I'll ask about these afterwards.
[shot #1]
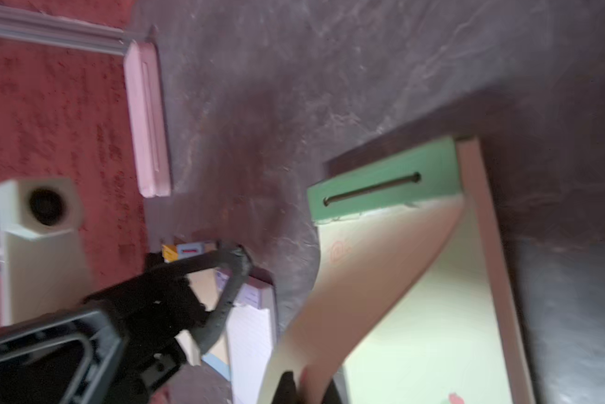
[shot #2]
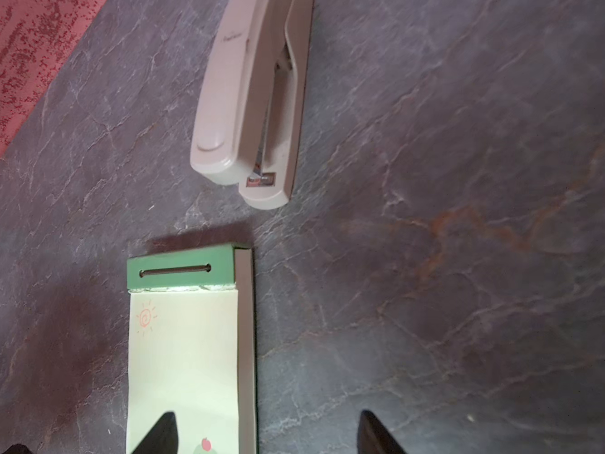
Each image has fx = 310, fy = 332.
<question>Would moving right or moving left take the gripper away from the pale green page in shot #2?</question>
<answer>Right.</answer>
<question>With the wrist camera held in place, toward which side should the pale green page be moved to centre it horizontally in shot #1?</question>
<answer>Left.</answer>
